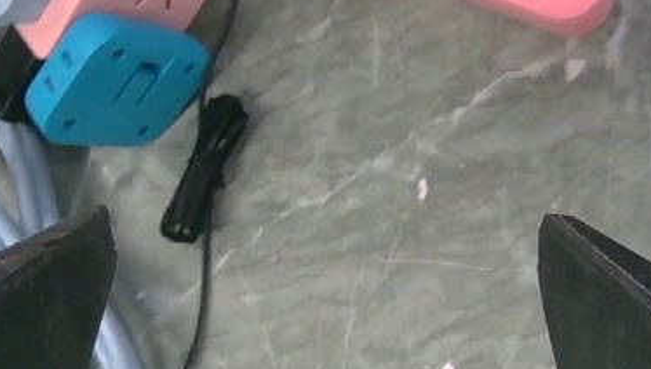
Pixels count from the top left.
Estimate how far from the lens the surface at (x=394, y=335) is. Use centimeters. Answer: 29.0 centimeters.
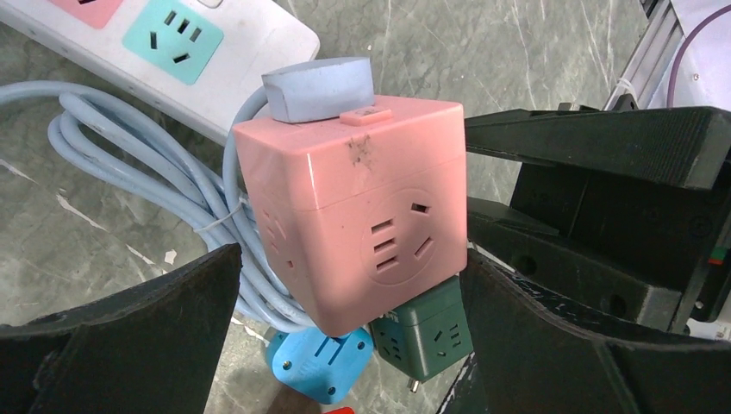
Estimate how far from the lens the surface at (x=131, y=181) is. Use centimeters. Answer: 18.4 centimeters.
